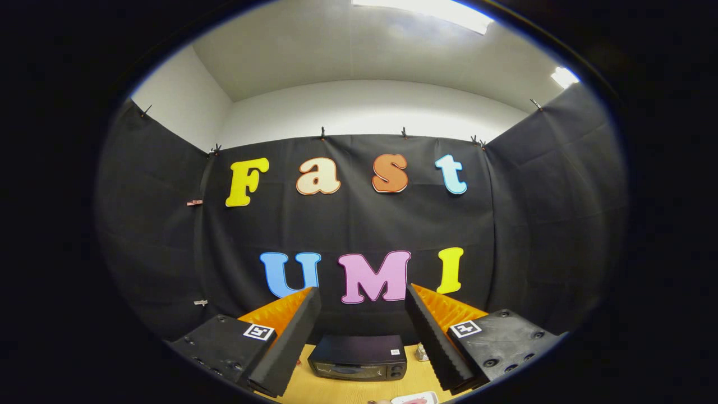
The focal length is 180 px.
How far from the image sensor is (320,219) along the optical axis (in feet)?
2.525

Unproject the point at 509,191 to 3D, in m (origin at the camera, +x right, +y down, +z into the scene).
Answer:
(0.829, -0.085, 0.776)

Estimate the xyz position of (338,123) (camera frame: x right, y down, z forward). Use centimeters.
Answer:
(-16.3, -58.9, 103.5)

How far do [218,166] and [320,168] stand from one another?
2.158 ft

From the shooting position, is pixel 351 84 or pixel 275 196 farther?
pixel 351 84

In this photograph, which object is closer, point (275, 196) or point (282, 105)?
point (275, 196)

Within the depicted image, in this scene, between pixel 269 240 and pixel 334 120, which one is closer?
pixel 269 240

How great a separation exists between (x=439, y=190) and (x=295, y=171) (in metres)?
0.701

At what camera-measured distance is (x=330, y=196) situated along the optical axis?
0.791 m

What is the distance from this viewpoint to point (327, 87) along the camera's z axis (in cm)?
114.9

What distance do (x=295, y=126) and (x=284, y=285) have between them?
1054 mm

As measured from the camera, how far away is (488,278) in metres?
0.743

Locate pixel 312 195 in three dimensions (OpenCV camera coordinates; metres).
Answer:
(-0.233, -0.046, 0.787)

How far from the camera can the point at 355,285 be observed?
71.8 cm

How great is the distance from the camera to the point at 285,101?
1.075 m

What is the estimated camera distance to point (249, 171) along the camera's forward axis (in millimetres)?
782

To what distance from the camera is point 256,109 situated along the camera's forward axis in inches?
41.19

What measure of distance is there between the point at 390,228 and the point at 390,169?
0.315 meters

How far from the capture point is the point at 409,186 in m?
0.825

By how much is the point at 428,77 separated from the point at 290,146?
1.569 m

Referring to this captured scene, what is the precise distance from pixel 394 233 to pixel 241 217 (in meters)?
0.741
